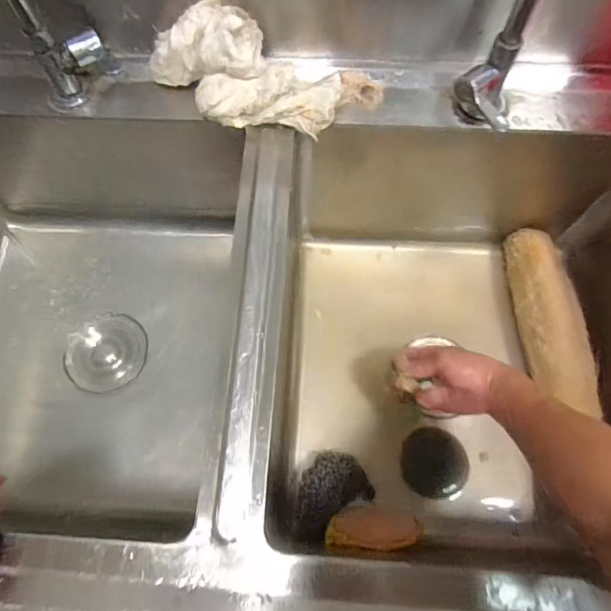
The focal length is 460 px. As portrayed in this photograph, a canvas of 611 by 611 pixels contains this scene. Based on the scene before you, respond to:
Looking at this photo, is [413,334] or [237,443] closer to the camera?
[237,443]

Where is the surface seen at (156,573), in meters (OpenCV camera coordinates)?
(-0.107, 0.193, 0.328)

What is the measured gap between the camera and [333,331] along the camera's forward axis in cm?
63.3

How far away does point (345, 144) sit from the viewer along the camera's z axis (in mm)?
541

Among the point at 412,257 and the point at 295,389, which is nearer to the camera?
the point at 295,389

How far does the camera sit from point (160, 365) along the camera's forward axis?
2.004 feet

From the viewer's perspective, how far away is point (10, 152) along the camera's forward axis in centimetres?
63.6

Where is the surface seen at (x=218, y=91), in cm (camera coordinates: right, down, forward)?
(-8.6, -21.0, 44.7)

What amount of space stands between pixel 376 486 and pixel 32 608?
14.63 inches

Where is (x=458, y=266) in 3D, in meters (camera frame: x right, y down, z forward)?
(0.221, -0.056, 0.673)

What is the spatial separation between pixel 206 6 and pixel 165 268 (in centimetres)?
32.8

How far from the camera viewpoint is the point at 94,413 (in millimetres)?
585

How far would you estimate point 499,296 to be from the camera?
0.665 m

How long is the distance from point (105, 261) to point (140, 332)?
107 millimetres

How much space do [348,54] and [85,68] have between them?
11.36 inches

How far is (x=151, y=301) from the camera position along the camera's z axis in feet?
2.034

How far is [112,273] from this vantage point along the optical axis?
0.611 m

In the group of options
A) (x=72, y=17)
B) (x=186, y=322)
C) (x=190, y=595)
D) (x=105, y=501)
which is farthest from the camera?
(x=186, y=322)

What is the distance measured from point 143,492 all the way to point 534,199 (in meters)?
0.639

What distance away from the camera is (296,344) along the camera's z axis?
0.619 meters

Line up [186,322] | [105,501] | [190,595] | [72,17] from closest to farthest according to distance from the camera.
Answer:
[190,595], [72,17], [105,501], [186,322]

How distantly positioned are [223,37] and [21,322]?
43.5cm

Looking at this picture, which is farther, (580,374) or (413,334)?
(413,334)
